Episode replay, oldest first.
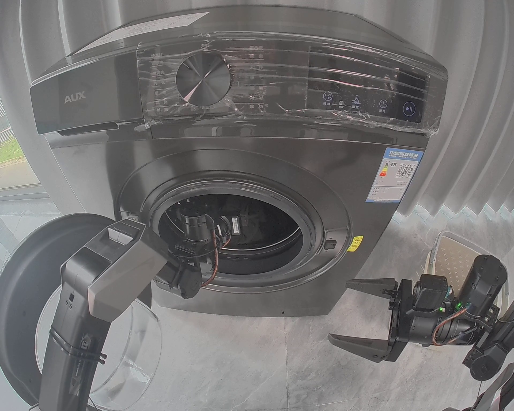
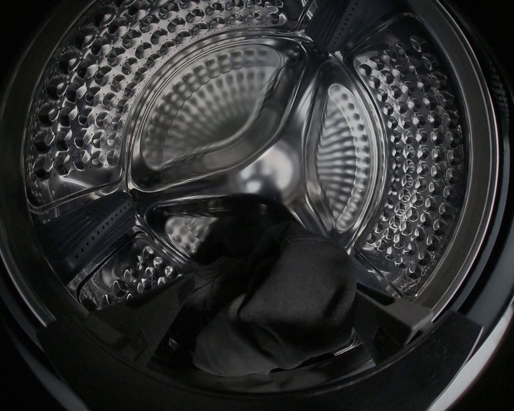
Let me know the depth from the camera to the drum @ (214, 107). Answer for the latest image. roughly 0.190 m
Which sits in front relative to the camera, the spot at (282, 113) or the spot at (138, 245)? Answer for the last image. the spot at (282, 113)
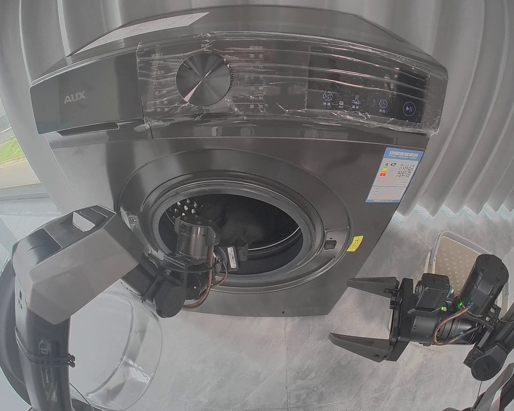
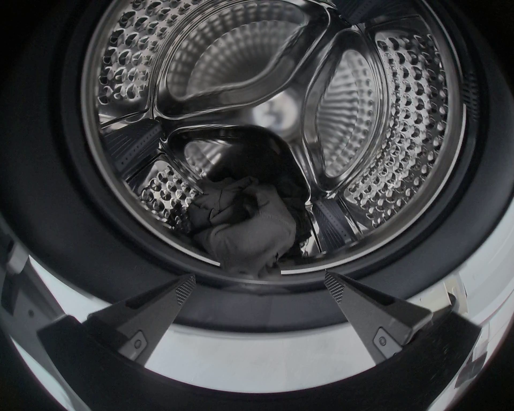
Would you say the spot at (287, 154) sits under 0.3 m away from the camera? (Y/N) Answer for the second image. Y
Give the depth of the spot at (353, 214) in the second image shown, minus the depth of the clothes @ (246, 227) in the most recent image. 0.137 m
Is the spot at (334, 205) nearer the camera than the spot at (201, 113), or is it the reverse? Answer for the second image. the spot at (201, 113)
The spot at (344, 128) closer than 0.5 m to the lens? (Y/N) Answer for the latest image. Y
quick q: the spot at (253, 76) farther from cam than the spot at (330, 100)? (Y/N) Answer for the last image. N
